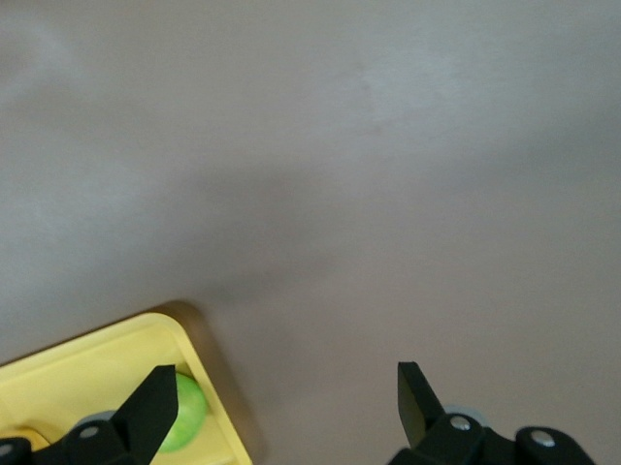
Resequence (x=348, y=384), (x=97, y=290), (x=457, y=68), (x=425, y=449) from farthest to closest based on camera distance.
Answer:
(x=348, y=384) → (x=97, y=290) → (x=457, y=68) → (x=425, y=449)

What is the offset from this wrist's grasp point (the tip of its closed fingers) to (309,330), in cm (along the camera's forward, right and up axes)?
(30.0, 0.6, -6.0)

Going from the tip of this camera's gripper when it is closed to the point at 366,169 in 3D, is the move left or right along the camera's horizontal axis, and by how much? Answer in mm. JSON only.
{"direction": "right", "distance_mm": 70}

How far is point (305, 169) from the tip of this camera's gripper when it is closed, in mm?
285

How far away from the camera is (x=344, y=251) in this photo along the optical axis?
44.0 cm

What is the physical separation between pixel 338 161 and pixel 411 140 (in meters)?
0.084

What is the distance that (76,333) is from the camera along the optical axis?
0.457m

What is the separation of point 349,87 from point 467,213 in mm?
195

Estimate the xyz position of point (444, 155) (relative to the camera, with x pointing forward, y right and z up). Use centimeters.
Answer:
(41.5, 14.6, 8.7)

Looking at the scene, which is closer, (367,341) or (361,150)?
(361,150)

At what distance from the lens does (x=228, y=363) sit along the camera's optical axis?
472 mm

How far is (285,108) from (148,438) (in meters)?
0.344

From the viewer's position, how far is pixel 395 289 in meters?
0.453

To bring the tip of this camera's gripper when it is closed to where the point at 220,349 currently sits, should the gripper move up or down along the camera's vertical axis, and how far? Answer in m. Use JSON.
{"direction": "down", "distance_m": 0.084}

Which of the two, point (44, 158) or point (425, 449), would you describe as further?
point (44, 158)

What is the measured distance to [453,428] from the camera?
0.102m

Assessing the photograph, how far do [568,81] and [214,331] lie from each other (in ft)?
1.608

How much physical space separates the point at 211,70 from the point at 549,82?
14.20 inches

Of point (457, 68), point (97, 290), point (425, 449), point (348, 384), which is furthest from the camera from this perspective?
point (348, 384)

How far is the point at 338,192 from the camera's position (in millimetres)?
423

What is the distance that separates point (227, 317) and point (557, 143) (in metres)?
0.430

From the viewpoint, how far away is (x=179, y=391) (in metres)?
0.430

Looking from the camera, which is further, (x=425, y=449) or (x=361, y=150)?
(x=361, y=150)

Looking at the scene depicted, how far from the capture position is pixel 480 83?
0.398 m

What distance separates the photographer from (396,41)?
38.6 cm

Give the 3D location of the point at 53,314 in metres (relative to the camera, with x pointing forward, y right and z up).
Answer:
(0.451, -0.314, -0.098)

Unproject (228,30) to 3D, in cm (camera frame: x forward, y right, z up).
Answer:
(38.1, -8.6, 20.8)
